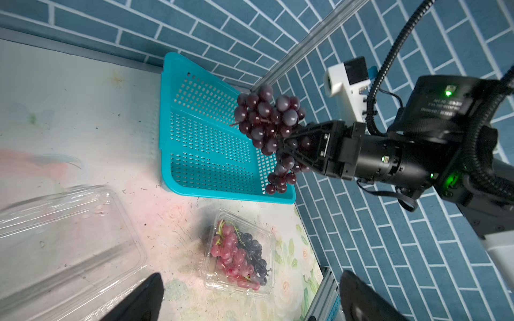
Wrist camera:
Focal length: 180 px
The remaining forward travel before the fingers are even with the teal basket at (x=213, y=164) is three hundred forty-six millimetres.
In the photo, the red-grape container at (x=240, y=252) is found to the left of the gripper.
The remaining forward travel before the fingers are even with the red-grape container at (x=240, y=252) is one hundred eighty-one millimetres.
